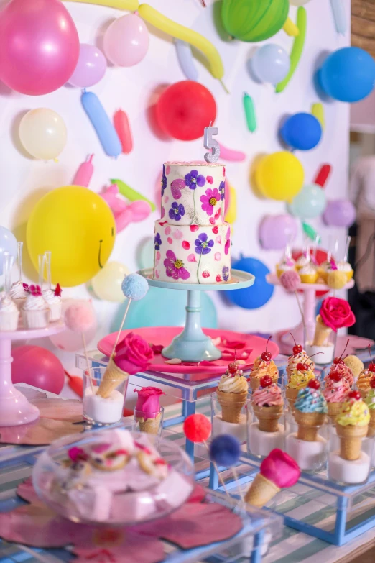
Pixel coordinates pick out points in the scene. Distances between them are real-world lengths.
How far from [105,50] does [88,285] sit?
0.85 metres

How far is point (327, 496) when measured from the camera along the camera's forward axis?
5.03 feet

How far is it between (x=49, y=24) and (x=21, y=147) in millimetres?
492

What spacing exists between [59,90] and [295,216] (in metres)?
1.40

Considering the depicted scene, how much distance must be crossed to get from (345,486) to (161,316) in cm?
126

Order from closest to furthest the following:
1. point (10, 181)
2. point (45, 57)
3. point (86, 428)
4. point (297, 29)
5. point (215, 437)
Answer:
point (215, 437) < point (86, 428) < point (45, 57) < point (10, 181) < point (297, 29)

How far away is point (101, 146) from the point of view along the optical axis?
254 cm

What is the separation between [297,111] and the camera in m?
3.29

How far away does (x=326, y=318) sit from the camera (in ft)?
6.75

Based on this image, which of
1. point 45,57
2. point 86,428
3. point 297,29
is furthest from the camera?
point 297,29

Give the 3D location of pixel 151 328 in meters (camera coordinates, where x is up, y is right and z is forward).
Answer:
(-0.16, -0.12, 2.33)

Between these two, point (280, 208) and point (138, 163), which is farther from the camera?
point (280, 208)

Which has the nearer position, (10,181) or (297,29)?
(10,181)

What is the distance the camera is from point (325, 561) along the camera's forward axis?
1352 mm

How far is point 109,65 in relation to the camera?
100.0 inches

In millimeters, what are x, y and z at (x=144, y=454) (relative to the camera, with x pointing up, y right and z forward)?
(-284, -71, 1123)

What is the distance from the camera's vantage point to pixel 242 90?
3.03 m

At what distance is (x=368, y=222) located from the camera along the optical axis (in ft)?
12.9

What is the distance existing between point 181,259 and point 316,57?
188 cm

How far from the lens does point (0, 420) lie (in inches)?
61.3

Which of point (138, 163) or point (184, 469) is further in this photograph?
point (138, 163)

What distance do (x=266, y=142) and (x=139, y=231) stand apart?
84cm

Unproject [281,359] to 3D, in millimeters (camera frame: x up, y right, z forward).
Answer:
(-239, 286, 2088)
